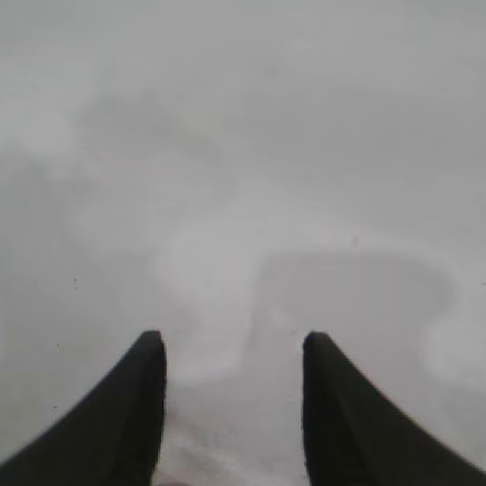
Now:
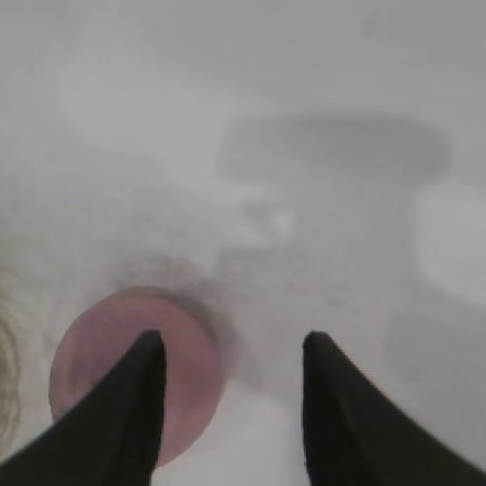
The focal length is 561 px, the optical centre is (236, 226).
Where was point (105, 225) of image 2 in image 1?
hidden
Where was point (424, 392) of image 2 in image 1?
out of view
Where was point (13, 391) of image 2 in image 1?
out of view
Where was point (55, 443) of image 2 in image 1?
on the gripper
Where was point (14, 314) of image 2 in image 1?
out of view
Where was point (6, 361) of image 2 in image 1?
out of view
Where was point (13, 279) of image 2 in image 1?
hidden
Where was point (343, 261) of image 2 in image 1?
hidden
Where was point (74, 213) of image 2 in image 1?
hidden
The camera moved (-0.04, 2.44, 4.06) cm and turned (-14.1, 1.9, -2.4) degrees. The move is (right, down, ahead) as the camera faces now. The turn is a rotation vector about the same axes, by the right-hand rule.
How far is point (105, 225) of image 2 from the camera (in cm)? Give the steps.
Same point in image 1: hidden, so can't triangulate
Estimated depth ≈ 23.1 cm
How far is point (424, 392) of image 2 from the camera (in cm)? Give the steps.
Same point in image 1: out of view, so can't triangulate
Estimated depth ≈ 21.1 cm
